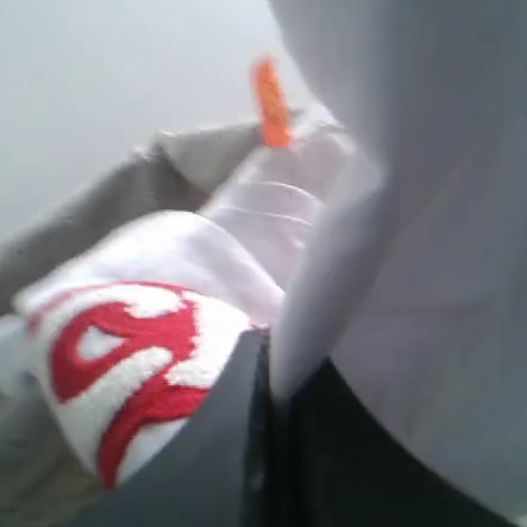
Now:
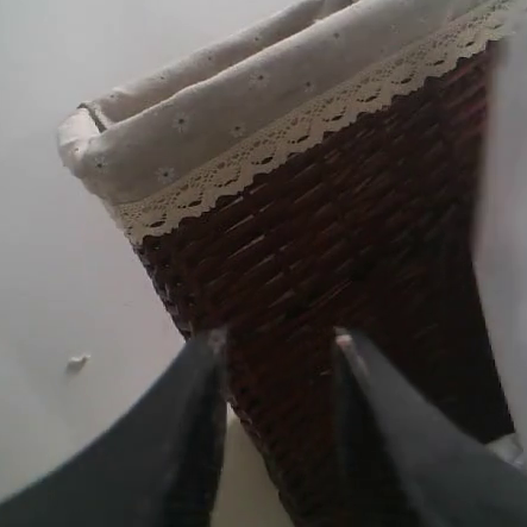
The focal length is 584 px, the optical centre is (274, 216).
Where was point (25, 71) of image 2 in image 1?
out of view
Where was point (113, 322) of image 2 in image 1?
out of view
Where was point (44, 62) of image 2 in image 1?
out of view
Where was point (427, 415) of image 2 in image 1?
on the gripper
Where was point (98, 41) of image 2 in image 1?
out of view
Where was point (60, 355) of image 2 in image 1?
out of view
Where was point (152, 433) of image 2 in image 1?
on the gripper
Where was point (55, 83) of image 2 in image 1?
out of view
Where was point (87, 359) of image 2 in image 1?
out of view
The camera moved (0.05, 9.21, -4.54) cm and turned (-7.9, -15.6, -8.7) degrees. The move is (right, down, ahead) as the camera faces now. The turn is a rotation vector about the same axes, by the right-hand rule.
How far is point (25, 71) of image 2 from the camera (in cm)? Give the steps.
Match in image 1: out of view, so can't triangulate
Depth by eye ≈ 55.8 cm
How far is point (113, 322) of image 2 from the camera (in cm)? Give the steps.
Match in image 1: out of view, so can't triangulate
Depth by eye ≈ 64.4 cm
